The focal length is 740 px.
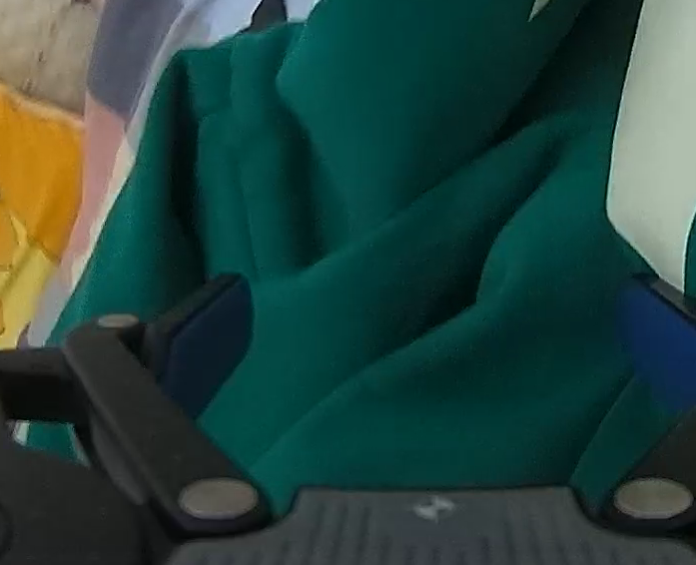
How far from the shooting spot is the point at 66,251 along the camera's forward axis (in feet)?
3.20

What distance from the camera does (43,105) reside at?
1087 mm

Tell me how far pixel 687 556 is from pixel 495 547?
0.050 feet

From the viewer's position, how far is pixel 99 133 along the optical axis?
867mm

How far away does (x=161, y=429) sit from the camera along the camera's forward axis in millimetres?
76

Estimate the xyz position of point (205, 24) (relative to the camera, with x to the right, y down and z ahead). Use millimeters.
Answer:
(-151, -258, 721)

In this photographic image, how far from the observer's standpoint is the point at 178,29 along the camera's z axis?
74.6 centimetres

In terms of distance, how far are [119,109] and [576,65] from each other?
0.75 m

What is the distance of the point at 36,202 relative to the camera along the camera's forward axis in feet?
3.42

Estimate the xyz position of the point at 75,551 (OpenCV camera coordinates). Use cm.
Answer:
(-2.3, 2.3, 5.6)

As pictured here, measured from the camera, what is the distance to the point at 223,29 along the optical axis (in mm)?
678

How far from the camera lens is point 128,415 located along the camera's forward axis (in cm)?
7.9

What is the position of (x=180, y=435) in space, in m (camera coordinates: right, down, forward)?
(-0.017, 0.016, 0.075)

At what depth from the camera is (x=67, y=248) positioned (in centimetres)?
98.5
